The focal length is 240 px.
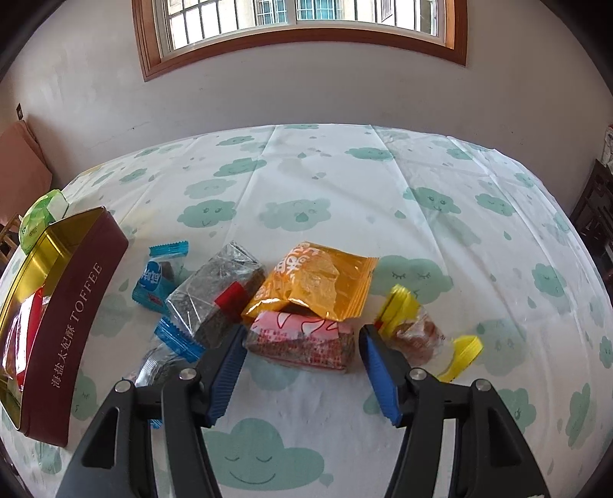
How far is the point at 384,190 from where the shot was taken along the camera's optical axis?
0.23 m

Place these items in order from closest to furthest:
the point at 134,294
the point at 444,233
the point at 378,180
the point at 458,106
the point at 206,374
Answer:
the point at 206,374
the point at 134,294
the point at 444,233
the point at 378,180
the point at 458,106

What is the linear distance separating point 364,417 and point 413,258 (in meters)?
0.12

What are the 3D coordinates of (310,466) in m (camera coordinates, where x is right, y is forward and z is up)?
(0.004, 0.088, -0.103)

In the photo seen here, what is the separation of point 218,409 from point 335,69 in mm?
1097

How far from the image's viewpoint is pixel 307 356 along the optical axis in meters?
0.10

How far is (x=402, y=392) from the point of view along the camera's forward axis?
0.07 meters

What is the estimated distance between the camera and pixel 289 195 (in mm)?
229

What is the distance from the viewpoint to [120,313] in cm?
15.0

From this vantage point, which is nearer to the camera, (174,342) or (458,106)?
(174,342)

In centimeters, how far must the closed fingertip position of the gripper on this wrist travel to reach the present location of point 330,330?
2.8

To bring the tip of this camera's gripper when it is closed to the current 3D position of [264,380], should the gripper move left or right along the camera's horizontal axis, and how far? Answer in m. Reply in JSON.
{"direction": "left", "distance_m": 0.022}

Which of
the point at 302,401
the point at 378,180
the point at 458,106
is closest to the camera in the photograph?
the point at 302,401

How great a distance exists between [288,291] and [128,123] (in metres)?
1.52

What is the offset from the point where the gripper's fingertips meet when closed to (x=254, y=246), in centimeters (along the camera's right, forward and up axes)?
(-3.9, 5.8, 5.2)

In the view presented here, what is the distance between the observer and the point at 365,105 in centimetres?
83.1

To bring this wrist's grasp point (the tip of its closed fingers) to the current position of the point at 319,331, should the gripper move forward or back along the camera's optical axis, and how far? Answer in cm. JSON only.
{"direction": "back", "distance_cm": 2.4}

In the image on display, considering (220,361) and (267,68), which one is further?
(267,68)

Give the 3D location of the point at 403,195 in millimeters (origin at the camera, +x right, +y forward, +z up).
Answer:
(107, 224, 73)

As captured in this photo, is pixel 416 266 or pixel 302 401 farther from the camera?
pixel 416 266

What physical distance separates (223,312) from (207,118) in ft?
3.82

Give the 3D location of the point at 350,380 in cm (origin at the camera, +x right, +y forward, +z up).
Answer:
(2.7, 11.8, -6.4)

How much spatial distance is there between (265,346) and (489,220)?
0.844ft

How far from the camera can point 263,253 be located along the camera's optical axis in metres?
0.18

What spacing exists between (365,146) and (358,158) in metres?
0.05

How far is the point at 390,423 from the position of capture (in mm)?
99

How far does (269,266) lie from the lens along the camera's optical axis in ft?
0.57
